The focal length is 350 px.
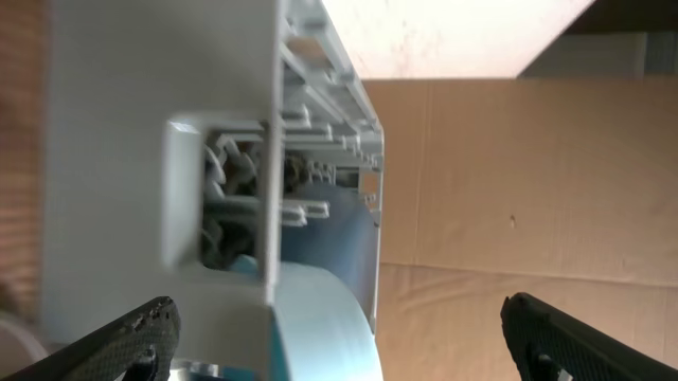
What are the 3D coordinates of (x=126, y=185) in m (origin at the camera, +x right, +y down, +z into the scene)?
(-0.087, -0.002, 0.139)

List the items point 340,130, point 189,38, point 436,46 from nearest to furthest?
point 189,38
point 340,130
point 436,46

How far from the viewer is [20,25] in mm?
130

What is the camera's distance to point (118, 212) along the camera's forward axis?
0.457 ft

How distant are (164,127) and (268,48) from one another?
0.170 feet

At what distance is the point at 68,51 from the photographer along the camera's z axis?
142 mm

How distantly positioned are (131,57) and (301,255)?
5.88 inches

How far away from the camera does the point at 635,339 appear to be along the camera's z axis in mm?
667

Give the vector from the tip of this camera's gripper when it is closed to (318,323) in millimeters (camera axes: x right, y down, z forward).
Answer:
(-9, 23, 51)

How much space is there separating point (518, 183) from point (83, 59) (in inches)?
29.18

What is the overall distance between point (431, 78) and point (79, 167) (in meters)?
0.716

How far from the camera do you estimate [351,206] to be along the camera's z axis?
0.303 meters

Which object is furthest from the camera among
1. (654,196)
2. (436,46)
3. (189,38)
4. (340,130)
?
(654,196)

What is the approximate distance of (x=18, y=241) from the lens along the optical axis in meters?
0.134

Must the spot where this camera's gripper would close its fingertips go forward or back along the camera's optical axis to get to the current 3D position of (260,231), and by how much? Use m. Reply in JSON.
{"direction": "forward", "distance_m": 0.036}

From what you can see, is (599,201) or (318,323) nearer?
(318,323)

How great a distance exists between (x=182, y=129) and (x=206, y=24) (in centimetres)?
4.2

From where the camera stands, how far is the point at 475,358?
73.1 centimetres

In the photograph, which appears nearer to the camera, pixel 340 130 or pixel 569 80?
pixel 340 130

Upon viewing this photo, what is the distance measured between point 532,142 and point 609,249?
25.8cm

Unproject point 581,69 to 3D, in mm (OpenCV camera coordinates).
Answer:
(489, -249, 696)

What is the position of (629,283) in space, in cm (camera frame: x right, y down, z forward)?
(56.5, 18.1, 66.7)

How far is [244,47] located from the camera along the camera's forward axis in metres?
0.132

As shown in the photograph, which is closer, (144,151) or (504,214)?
(144,151)

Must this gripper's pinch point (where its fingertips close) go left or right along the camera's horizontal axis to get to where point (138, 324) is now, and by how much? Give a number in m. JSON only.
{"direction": "left", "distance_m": 0.045}

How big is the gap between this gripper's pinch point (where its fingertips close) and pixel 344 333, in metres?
0.068

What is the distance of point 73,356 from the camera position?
0.061m
